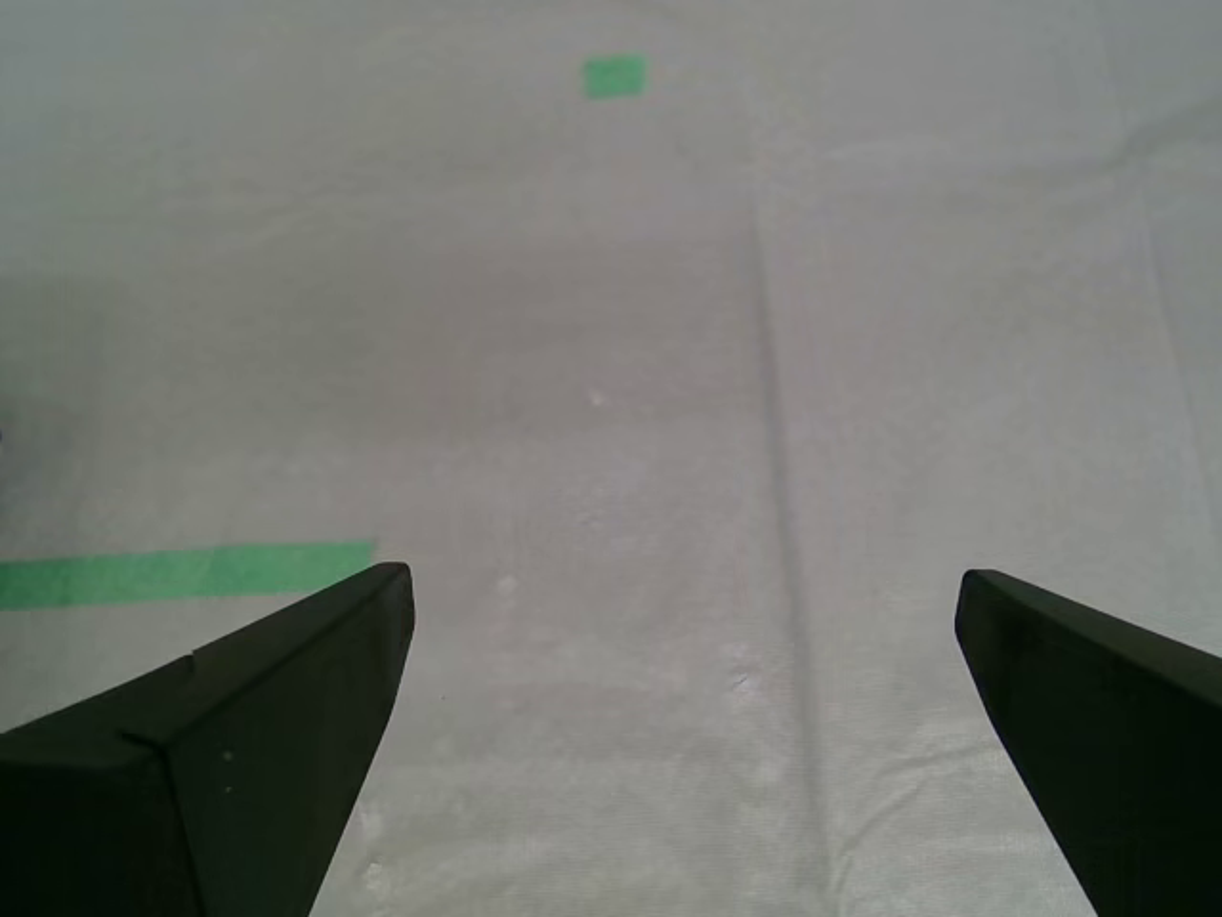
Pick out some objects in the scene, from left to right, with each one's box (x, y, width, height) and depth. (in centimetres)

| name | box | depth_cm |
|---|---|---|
| green tape strip | [0, 541, 374, 68] | 28.3 |
| green tape strip | [584, 55, 63, 44] | 33.2 |

